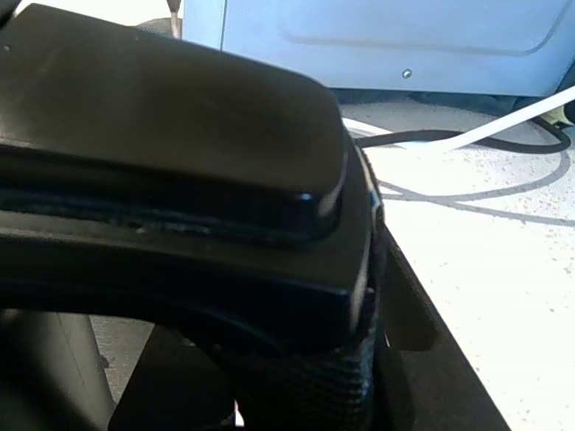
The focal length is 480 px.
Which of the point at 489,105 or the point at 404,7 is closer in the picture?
the point at 404,7

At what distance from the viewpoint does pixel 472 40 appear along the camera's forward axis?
1.303 ft

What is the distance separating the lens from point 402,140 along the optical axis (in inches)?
12.65

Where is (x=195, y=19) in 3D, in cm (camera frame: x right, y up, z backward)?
(-6.5, 13.7, -32.8)

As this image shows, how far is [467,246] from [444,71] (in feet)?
0.558

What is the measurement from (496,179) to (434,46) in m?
0.117

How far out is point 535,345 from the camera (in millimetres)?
274

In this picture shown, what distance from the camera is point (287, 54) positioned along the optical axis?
14.46 inches

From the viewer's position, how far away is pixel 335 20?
356 millimetres

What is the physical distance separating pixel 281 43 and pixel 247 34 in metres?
0.028

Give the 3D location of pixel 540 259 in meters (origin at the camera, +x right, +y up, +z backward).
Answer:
(0.166, -0.029, -0.327)

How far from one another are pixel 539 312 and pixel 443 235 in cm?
7.2

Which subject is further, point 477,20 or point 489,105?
point 489,105

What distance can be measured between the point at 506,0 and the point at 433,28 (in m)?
0.056

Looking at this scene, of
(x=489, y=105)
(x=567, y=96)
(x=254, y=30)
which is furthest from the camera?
(x=489, y=105)

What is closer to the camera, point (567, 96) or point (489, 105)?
point (567, 96)

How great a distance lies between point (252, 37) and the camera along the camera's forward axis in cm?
34.9

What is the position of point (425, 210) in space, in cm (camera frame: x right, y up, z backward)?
(9.6, 0.3, -34.1)

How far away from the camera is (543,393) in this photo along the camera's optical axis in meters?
0.253

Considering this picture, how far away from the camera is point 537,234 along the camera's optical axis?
0.345 metres

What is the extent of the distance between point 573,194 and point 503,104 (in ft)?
0.377

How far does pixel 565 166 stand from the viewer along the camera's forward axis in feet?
1.373

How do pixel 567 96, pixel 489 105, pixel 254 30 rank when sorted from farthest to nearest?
pixel 489 105
pixel 254 30
pixel 567 96
